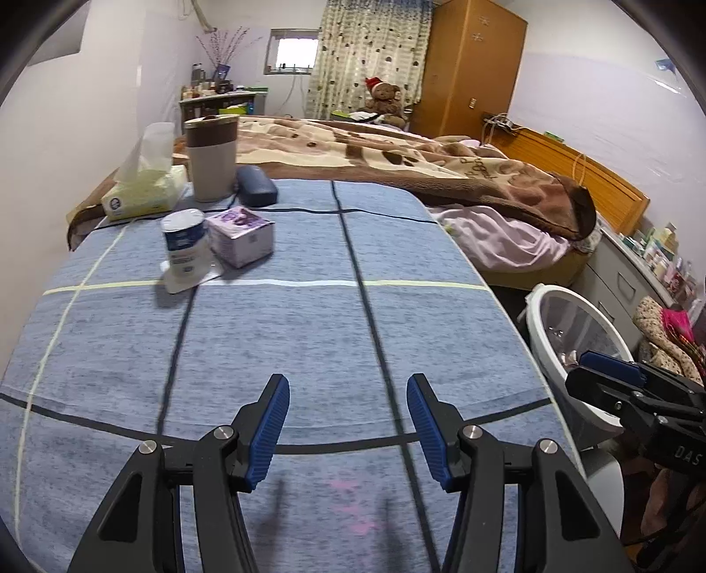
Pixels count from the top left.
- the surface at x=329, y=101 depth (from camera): 77.9 inches
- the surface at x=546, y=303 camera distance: 13.0 inches
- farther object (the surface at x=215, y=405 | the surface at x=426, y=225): the surface at x=426, y=225
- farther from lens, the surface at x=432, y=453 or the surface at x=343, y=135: the surface at x=343, y=135
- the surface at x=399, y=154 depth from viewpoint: 35.7 inches
